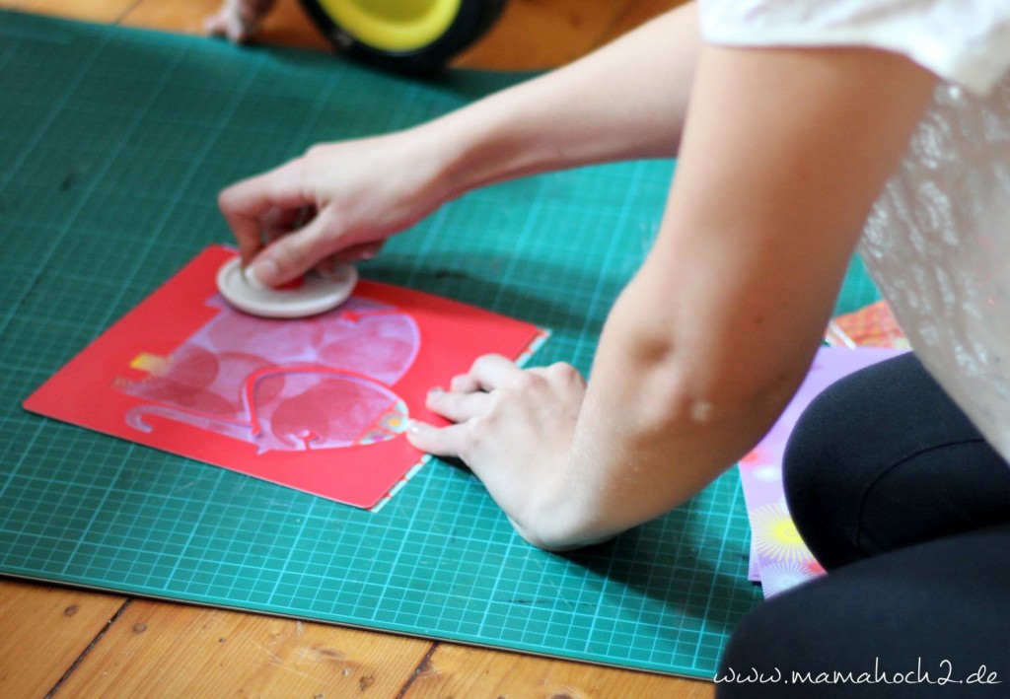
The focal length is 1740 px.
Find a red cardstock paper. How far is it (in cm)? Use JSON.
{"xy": [279, 380], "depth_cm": 81.6}
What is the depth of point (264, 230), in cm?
86.7
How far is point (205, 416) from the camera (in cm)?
79.6
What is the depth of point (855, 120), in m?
0.51
